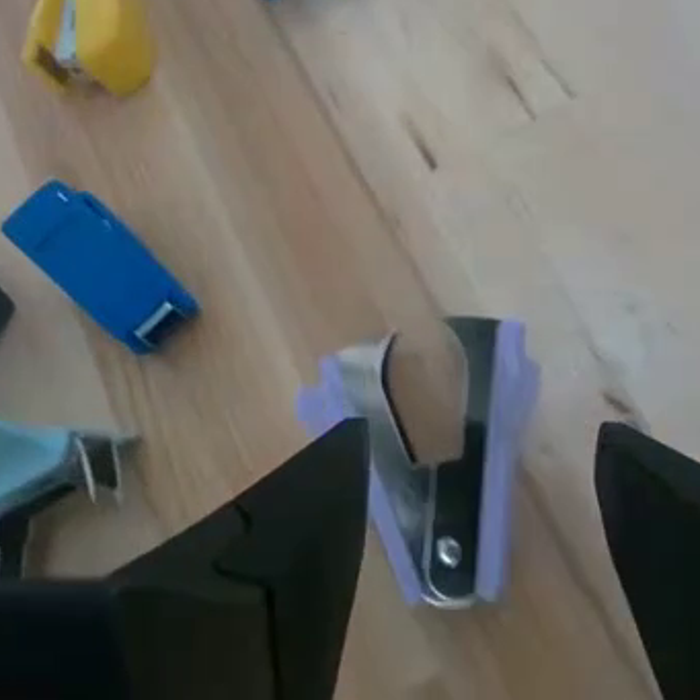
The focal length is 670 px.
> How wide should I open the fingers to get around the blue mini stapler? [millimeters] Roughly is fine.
19
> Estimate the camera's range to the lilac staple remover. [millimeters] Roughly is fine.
125
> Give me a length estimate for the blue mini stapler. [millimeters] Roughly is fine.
40
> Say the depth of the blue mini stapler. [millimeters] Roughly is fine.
143
